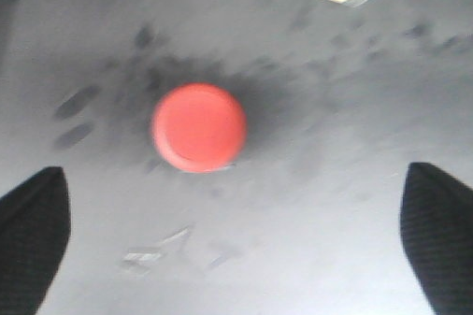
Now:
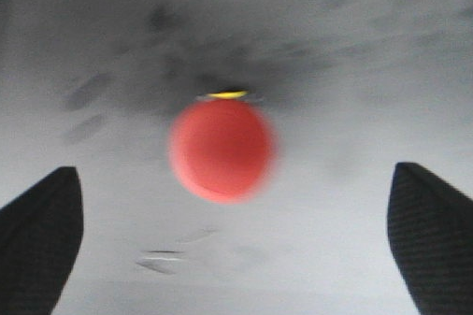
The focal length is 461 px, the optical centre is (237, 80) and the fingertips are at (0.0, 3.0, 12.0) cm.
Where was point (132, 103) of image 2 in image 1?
[118, 111]
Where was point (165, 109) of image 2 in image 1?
[148, 116]
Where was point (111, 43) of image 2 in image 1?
[100, 60]
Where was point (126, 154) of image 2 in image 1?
[111, 158]
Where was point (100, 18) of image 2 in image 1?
[91, 38]
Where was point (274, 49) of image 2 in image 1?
[246, 64]
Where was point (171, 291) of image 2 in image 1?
[152, 287]
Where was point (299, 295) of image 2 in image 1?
[270, 289]
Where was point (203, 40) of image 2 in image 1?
[183, 57]
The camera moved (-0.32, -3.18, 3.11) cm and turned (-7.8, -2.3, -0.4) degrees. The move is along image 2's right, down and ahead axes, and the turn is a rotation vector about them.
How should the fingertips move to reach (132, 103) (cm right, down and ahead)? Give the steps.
In image 1: (118, 111)
Lens distortion: small
Without the rotation = (118, 111) rotated by (7.8, 2.3, 0.4) degrees = (138, 47)
Parallax in y = 47 - 103 = -56 px
Pixels from centre = 47 - 80 = -33 px
Depth = (focal length × move down - pixels from centre × move ahead) / parallax = (461 × (-3.18) - (-33) × 3.11) / (-56) = (-1465.98 - (-102.63)) / (-56) = -1363.35 / (-56) = 24.3 cm
Right of the camera = (x - centre x) × depth / focal length = (132 - 237) × 24.3 / 461 = -5.5 cm
Down from the camera = (y - centre y) × depth / focal length = (103 - 80) × 24.3 / 461 = 1.2 cm
From the fingertips = (right, down, depth) - fingertips = (-5.5, 1.2, 24.3) - (0.0, 3.0, 12.0) = (-5.5, -1.8, 12.3) cm
Would the fingertips close on that exact spot? no
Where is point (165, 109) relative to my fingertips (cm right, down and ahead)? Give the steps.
In image 1: (148, 116)
Lens distortion: small
Without the rotation = (148, 116) rotated by (7.8, 2.3, 0.4) degrees = (167, 53)
Parallax in y = 53 - 109 = -56 px
Pixels from centre = 53 - 80 = -27 px
Depth = (focal length × move down - pixels from centre × move ahead) / parallax = (461 × (-3.18) - (-27) × 3.11) / (-56) = (-1465.98 - (-83.97)) / (-56) = -1382.01 / (-56) = 24.7 cm
Right of the camera = (x - centre x) × depth / focal length = (165 - 237) × 24.7 / 461 = -3.9 cm
Down from the camera = (y - centre y) × depth / focal length = (109 - 80) × 24.7 / 461 = 1.6 cm
From the fingertips = (right, down, depth) - fingertips = (-3.9, 1.6, 24.7) - (0.0, 3.0, 12.0) = (-3.9, -1.4, 12.7) cm
Would the fingertips close on that exact spot? no
